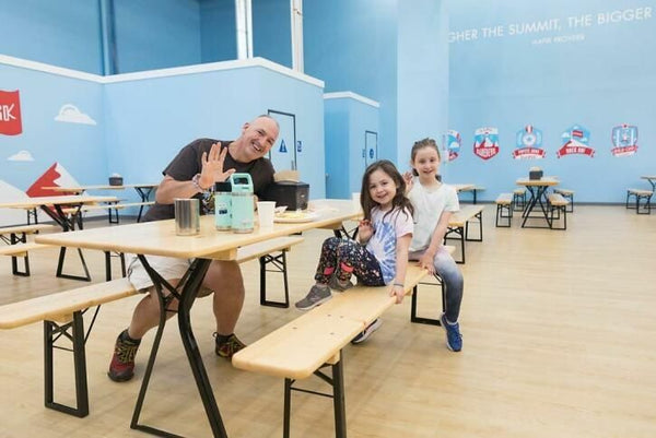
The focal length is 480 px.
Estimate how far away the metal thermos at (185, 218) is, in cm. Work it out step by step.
Opposite edges: (187, 198), (187, 235)
Real span across the line of sight ≈ 12.6 cm
Span in pixels = 235 − 198 = 37 px
Distance from the camera = focal length × real span ÷ span in pixels = 480 × 12.6 ÷ 37 = 163.5 cm
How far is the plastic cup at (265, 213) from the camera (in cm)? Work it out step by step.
Opposite edges: (265, 201), (265, 229)
Real span across the line of sight ≈ 10.8 cm
Span in pixels = 229 − 201 = 28 px
Distance from the camera = focal length × real span ÷ span in pixels = 480 × 10.8 ÷ 28 = 185.1 cm
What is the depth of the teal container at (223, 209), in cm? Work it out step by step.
Opposite edges: (223, 181), (223, 230)
Real span across the line of sight ≈ 17.7 cm
Span in pixels = 230 − 181 = 49 px
Distance from the camera = focal length × real span ÷ span in pixels = 480 × 17.7 ÷ 49 = 173.4 cm
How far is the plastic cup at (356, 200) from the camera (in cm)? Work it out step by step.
Opposite edges: (356, 191), (357, 211)
Real span across the line of sight ≈ 11.2 cm
Span in pixels = √((357 − 356)² + (211 − 191)²) = 20 px
Distance from the camera = focal length × real span ÷ span in pixels = 480 × 11.2 ÷ 20 = 268.8 cm
